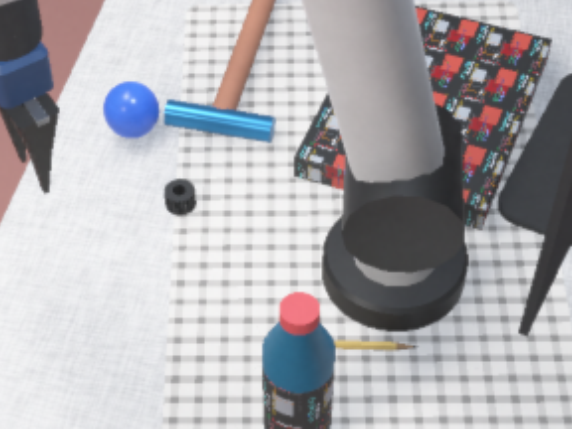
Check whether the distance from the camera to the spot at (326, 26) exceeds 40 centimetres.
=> yes
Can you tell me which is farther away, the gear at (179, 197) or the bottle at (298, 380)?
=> I'd go with the gear.
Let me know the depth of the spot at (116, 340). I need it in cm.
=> 109.7 centimetres, roughly.
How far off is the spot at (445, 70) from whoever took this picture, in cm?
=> 127.3 centimetres.
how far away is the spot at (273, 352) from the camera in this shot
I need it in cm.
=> That's 92.6 centimetres.
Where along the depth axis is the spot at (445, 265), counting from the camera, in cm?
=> Maybe 110.9 centimetres.
